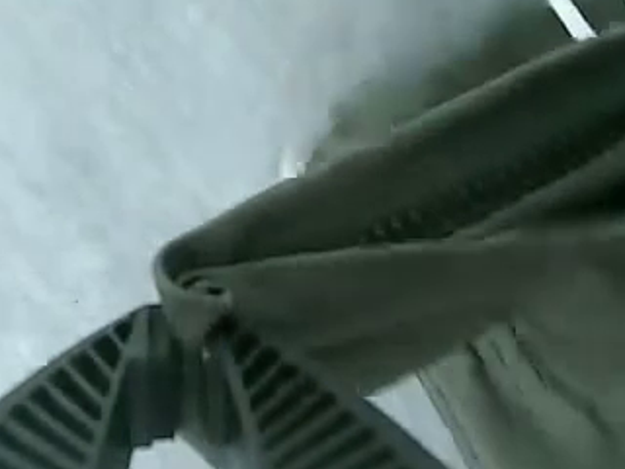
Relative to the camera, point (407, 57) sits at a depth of 11.3 in.
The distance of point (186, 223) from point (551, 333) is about 4.8 in.
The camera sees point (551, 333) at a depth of 10.2 in.
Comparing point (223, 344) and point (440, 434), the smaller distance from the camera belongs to point (223, 344).
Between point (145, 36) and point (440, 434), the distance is 6.5 in.
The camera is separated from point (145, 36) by 12.1 in.
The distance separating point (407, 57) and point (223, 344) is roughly 7.3 in.
